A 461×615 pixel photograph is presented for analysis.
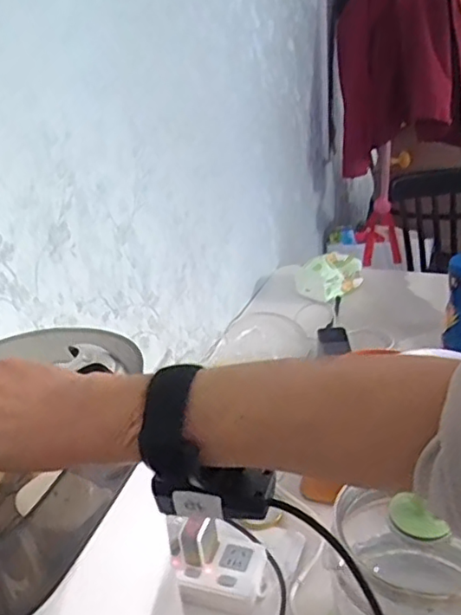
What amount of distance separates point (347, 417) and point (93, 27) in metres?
0.654

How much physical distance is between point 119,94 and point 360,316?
73.8cm

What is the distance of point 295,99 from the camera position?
153.6 cm

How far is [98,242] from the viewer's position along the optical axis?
0.803 m

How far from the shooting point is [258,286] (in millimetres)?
1387

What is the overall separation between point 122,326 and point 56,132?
29.1 centimetres

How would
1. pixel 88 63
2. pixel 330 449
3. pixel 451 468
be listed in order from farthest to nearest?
pixel 88 63, pixel 330 449, pixel 451 468

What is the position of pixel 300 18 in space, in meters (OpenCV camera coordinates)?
(0.177, -0.734, 1.523)

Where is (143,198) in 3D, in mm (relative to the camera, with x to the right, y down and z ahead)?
(-130, -163, 899)

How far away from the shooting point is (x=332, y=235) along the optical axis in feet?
6.181

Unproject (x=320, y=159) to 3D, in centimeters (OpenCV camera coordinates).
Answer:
(27.5, -45.3, 183.9)

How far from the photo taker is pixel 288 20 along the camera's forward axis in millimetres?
1432

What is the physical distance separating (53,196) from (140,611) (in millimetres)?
455

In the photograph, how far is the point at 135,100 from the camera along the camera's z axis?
0.865m

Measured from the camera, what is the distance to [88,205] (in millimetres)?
774

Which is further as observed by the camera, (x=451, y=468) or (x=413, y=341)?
(x=413, y=341)

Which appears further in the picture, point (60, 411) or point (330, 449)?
point (60, 411)

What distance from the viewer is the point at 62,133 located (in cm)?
71.8

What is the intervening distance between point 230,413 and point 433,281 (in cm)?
113.1

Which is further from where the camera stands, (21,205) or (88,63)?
(88,63)

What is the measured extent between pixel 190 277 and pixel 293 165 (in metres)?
0.633

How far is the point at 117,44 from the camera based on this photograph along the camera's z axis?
2.615 ft

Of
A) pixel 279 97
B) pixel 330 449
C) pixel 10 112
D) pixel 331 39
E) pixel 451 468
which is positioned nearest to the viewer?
pixel 451 468
